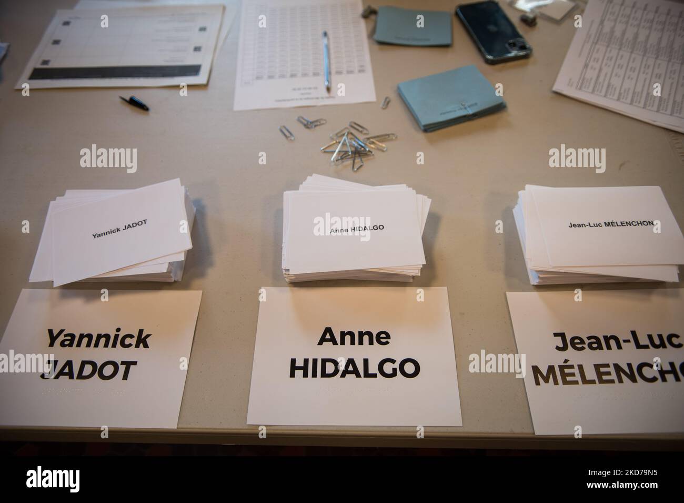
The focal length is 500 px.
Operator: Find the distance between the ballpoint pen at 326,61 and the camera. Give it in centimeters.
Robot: 73.3 cm
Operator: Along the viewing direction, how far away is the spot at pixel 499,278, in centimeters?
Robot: 54.5 cm
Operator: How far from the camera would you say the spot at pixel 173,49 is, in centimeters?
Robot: 75.6 cm
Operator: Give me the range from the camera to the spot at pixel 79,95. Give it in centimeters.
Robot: 71.4 cm
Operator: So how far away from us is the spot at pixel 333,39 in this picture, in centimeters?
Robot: 76.7 cm
